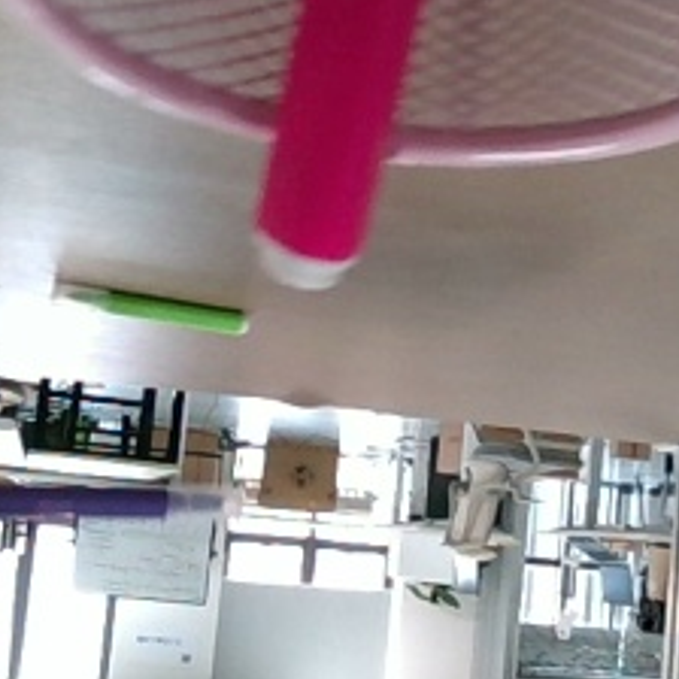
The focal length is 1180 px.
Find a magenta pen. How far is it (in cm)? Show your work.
Location: (362, 13)
Endpoints: (300, 15), (412, 41)
Apparent size = sqrt((412 - 300)^2 + (41 - 15)^2) = 115 px
Actual size: about 1.5 cm
Depth = focal length * actual size / apparent size = 1180 * 1.5 / 115 = 15.4 cm
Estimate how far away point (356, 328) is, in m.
0.792
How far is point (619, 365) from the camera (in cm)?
83.4
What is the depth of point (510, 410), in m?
1.122
